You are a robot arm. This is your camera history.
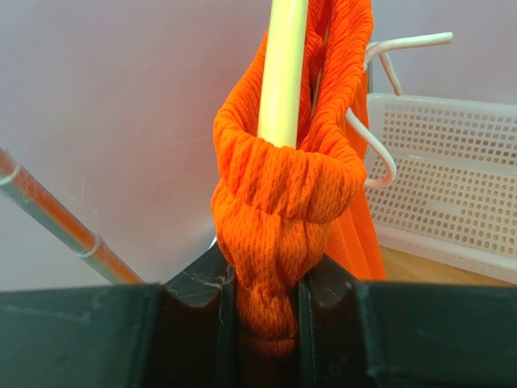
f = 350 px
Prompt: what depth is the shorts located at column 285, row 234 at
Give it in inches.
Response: 3.1in

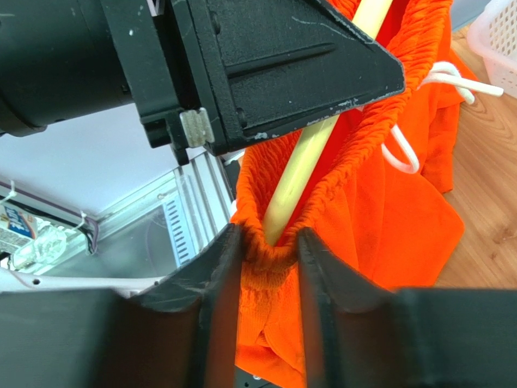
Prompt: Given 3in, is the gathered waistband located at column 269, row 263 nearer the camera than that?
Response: no

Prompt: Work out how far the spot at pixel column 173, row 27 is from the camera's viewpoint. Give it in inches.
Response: 4.0in

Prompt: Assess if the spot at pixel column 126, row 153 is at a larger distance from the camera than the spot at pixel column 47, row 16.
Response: yes

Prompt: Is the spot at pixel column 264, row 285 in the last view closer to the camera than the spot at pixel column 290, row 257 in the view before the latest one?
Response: no

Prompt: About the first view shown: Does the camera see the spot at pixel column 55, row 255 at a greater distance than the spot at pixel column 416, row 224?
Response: no

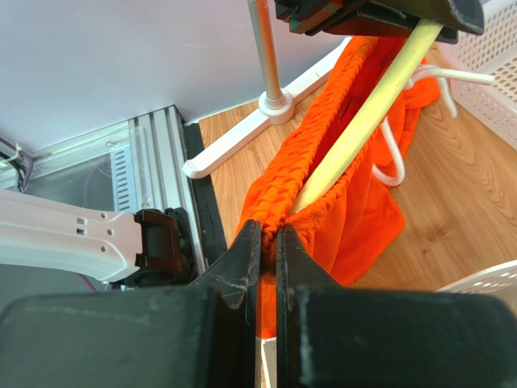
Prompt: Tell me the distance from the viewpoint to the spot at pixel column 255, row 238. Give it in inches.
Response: 4.7in

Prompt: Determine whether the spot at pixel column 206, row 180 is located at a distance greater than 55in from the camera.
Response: no

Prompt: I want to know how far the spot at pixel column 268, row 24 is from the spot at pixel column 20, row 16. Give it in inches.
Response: 12.6in

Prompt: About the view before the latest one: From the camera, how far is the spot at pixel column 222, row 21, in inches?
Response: 4.3in

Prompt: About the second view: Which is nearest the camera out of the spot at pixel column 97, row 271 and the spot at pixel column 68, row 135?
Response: the spot at pixel column 68, row 135

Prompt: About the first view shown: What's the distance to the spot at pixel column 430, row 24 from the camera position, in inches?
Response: 20.9in

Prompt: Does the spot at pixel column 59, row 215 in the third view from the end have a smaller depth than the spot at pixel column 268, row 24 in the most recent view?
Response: yes

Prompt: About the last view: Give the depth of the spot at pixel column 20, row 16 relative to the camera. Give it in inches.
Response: 18.0in

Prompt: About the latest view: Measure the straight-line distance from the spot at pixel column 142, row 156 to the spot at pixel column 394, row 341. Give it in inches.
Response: 24.9in

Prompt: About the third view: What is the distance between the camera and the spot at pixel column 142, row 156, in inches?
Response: 24.4in

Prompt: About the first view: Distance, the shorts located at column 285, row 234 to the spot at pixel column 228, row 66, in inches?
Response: 17.7in

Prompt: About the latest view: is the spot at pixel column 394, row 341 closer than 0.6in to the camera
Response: no

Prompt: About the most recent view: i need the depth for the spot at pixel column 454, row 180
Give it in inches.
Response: 19.4in

